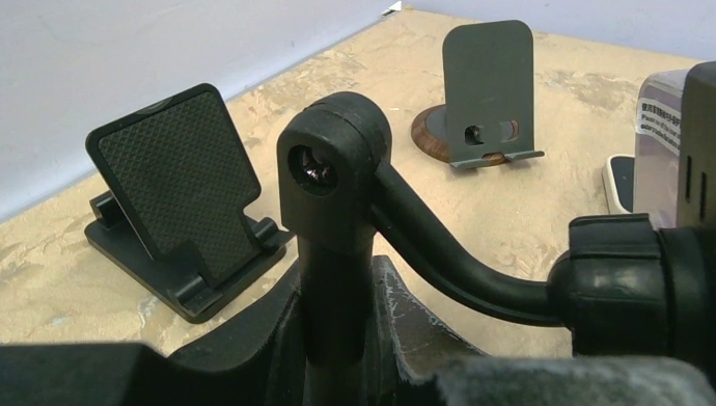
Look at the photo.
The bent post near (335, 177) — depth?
Roughly 8.8 cm
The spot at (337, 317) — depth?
Roughly 10.9 cm
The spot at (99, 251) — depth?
Roughly 27.6 cm
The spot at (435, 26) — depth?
Roughly 58.9 cm
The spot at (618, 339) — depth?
Roughly 8.9 cm
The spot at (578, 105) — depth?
Roughly 40.9 cm
